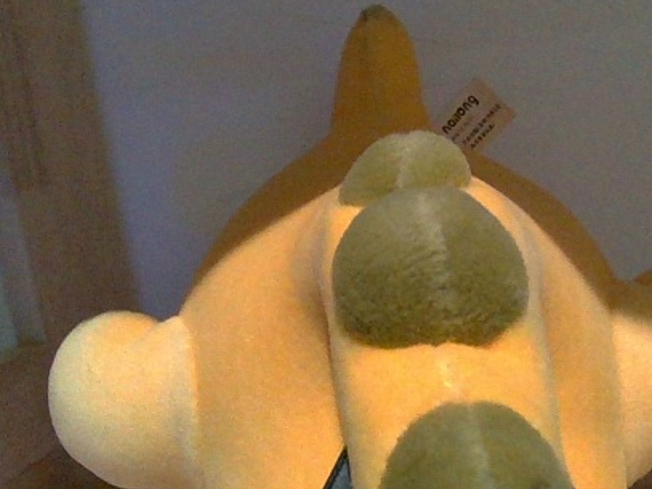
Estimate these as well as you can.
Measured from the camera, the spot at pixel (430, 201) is 7.7 cm away.
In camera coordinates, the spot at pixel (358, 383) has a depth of 7.4 cm.
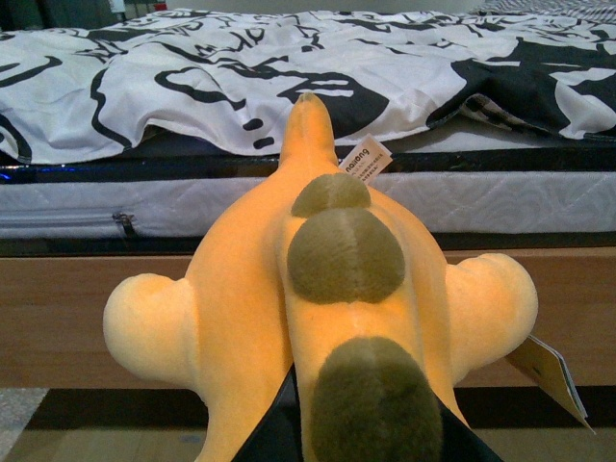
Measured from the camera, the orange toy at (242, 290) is 11.4 cm away.
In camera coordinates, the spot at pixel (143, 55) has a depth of 34.5 cm.
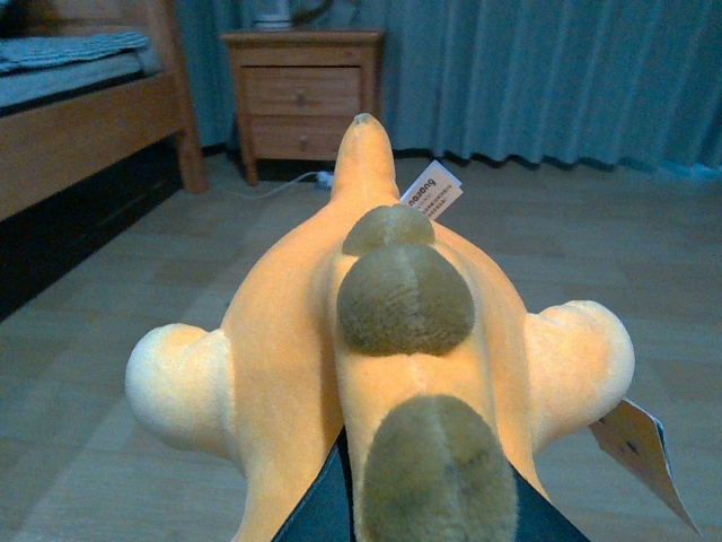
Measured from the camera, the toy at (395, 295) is 7.0 cm away.
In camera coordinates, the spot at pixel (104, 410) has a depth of 77.4 cm.
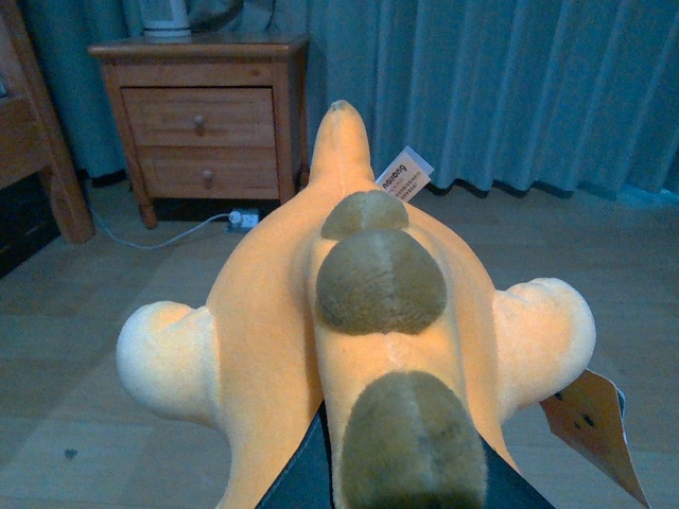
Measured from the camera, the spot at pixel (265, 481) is 10.3 cm away.
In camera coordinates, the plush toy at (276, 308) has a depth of 12.7 cm.
